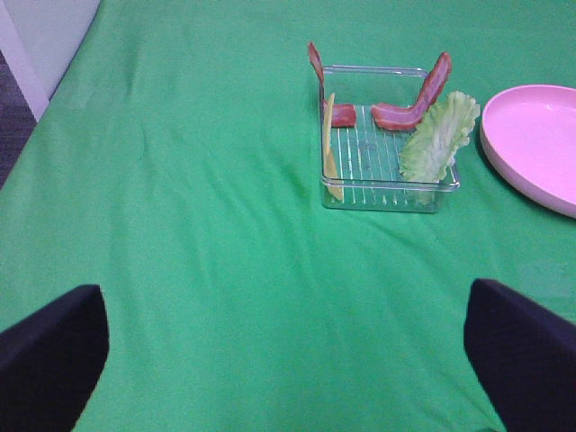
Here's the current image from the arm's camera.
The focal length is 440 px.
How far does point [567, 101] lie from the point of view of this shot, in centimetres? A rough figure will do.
Around 56 cm.

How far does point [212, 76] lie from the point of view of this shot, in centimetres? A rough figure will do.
Around 60 cm.

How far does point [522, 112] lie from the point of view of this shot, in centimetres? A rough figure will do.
Around 56 cm.

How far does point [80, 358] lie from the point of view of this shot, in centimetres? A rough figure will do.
Around 11 cm.

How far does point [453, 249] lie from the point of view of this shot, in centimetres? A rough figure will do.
Around 43 cm.

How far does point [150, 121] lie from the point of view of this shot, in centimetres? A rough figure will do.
Around 54 cm.

